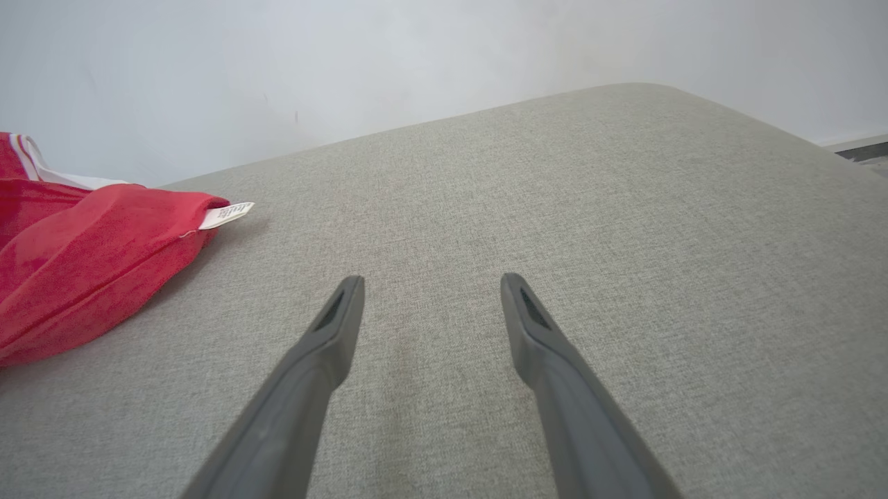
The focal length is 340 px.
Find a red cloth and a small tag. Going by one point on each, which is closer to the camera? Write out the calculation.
Red cloth: at (97, 244), depth ≈ 18.0 cm
Small tag: at (220, 215), depth ≈ 22.4 cm
Comparison: 18.0 < 22.4
Closer: red cloth
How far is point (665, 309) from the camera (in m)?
0.147
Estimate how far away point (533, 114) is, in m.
0.334
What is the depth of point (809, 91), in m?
0.580
